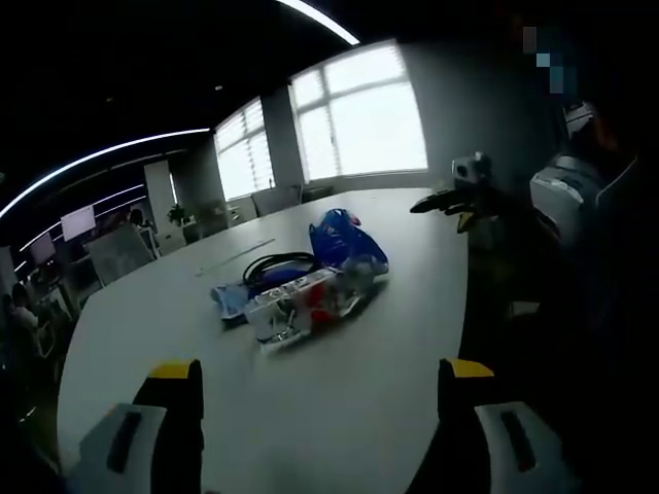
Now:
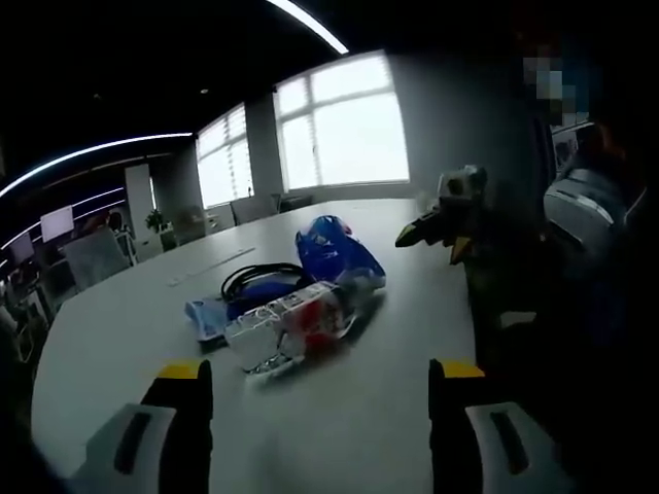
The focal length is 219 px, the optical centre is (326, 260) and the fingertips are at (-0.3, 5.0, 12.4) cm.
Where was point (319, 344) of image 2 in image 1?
[324, 320]
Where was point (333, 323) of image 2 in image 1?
[334, 302]
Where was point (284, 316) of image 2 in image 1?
[293, 295]
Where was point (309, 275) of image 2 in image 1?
[319, 262]
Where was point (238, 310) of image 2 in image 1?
[257, 292]
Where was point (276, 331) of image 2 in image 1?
[286, 308]
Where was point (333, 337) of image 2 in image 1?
[335, 315]
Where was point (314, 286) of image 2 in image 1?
[320, 271]
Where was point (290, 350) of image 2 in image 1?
[299, 324]
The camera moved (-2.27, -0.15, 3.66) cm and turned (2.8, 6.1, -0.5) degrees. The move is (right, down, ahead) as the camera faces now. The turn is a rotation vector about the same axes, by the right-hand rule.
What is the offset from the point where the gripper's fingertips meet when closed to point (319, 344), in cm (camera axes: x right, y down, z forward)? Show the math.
Match in image 1: (324, 320)
Lens distortion: small
Corrected for the turn = (324, 320) rotated by (-2.8, -6.1, 0.5) degrees = (300, 332)
Shift in x = 300 − 319 = -19 px
Pixels from centre = 300 − 326 = -26 px
Depth = (focal length × move right − pixels from centre × move ahead) / shift = (219 × (-2.27) − (-26) × 3.66) / (-19) = (-497.13 − (-95.16)) / (-19) = -401.97 / (-19) = 21.2 cm
Right of the camera ≈ -0.7 cm
Down from the camera ≈ 8.5 cm
From the fingertips = (right, down, depth) − fingertips = (-0.7, 8.5, 21.2) − (-0.3, 5.0, 12.4) = (-0.4, 3.5, 8.8) cm
If I closed now, would that point be between the fingertips? no
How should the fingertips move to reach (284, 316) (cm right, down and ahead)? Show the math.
Match in image 1: (293, 295)
Lens distortion: small
Corrected for the turn = (293, 295) rotated by (-2.8, -6.1, 0.5) degrees = (268, 307)
Shift in x = 268 − 284 = -16 px
Pixels from centre = 268 − 326 = -58 px
Depth = (focal length × move right − pixels from centre × move ahead) / shift = (219 × (-2.27) − (-58) × 3.66) / (-16) = (-497.13 − (-212.28)) / (-16) = -284.85 / (-16) = 17.8 cm
Right of the camera ≈ -3.5 cm
Down from the camera ≈ 4.7 cm
From the fingertips = (right, down, depth) − fingertips = (-3.5, 4.7, 17.8) − (-0.3, 5.0, 12.4) = (-3.2, -0.3, 5.4) cm
If I closed now, would that point be between the fingertips? no
